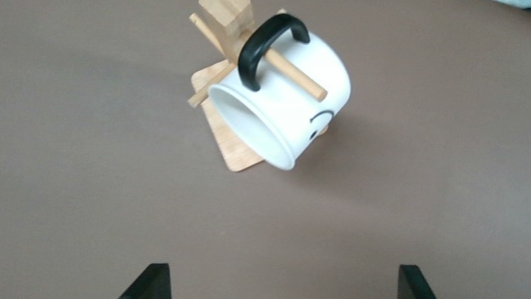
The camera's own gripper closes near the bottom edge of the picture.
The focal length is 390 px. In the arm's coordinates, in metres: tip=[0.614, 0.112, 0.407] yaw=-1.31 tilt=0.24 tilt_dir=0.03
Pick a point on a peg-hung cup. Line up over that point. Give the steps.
Peg-hung cup: at (280, 102)
Spot straight below the gripper: (287, 221)
Offset right in the image ≈ -0.004 m
Offset up in the image ≈ 0.107 m
Image right, in the arm's axes = (cos(yaw), sin(yaw)) = (cos(-1.31), sin(-1.31)) = (0.258, -0.966)
Image up, in the arm's axes = (-sin(yaw), cos(yaw)) = (0.966, 0.258)
Move = offset right · image right + offset up · image up = -0.004 · (0.258, -0.966) + 0.107 · (0.966, 0.258) = (0.102, 0.031) m
New position = tip + move = (0.614, 0.112) + (0.102, 0.031) = (0.716, 0.143) m
Length of the move = √(0.102² + 0.031²) = 0.107 m
Already lined up (within 0.02 m)? 0.107 ≥ 0.02, so no
